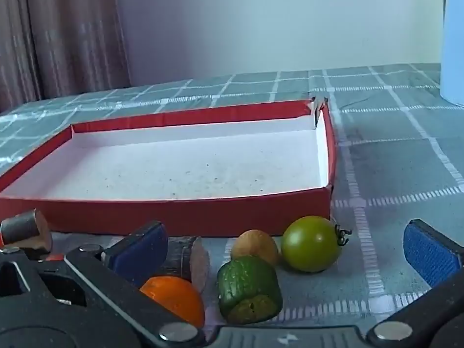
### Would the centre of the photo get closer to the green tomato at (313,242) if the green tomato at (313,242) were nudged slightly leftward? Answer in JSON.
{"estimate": "yes"}

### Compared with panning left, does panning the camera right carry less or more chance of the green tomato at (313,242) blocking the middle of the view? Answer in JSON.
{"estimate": "more"}

